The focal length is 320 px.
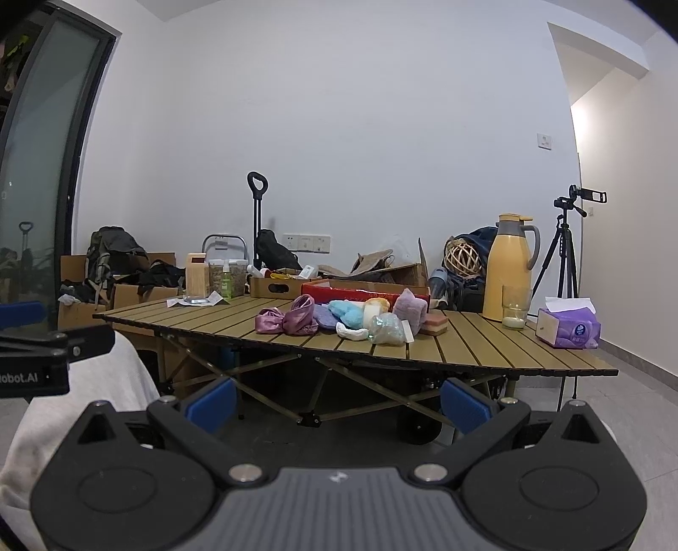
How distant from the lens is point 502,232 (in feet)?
2.623

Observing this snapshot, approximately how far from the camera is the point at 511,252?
765 mm

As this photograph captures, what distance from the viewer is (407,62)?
4.401 feet

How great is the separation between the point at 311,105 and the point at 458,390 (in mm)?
1787

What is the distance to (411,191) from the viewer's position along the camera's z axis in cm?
146.5

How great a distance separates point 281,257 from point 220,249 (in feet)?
1.666

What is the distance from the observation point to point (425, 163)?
143.0 centimetres

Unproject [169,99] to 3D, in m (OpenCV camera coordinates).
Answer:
(-1.172, -1.424, 1.585)

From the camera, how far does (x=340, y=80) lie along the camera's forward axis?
1425 millimetres

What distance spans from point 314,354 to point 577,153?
182.7cm

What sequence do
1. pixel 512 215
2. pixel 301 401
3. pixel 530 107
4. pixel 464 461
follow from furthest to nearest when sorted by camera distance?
pixel 530 107, pixel 512 215, pixel 301 401, pixel 464 461

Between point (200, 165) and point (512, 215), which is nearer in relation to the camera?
point (512, 215)

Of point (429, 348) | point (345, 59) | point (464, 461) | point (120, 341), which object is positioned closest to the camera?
point (464, 461)

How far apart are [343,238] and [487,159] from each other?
0.871 m

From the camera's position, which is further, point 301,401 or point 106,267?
point 106,267

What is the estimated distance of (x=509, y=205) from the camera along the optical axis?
1.379 m

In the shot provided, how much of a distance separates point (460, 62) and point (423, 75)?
10.01 inches

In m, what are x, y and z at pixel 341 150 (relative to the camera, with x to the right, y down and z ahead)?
(0.008, -0.807, 1.492)

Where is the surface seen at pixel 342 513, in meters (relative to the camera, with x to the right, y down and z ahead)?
(0.000, 0.035, 0.046)

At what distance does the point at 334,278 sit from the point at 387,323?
24.11 inches

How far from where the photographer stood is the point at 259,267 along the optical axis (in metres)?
1.401

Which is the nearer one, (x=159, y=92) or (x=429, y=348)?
(x=429, y=348)

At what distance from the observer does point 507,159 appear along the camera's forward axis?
134.2cm
